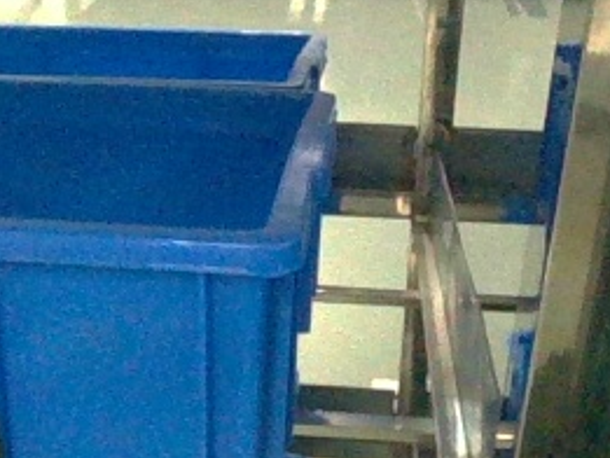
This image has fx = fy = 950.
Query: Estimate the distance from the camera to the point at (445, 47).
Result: roughly 40.8 inches
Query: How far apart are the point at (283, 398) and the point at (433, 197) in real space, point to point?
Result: roughly 23.2 inches
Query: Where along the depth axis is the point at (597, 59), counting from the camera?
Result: roughly 10.3 inches
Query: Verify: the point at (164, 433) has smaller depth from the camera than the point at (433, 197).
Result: yes
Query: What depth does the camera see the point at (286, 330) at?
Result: roughly 17.2 inches
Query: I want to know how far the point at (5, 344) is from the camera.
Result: roughly 17.0 inches
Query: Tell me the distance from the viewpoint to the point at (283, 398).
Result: roughly 18.0 inches
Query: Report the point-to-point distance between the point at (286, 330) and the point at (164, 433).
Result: roughly 2.9 inches
